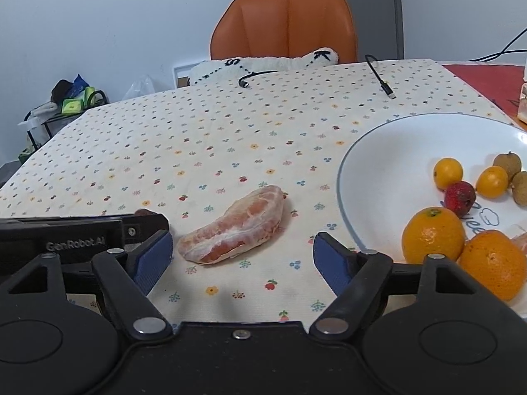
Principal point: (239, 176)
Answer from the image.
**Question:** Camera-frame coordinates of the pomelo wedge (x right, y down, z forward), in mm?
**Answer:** (-4, 44, 205)

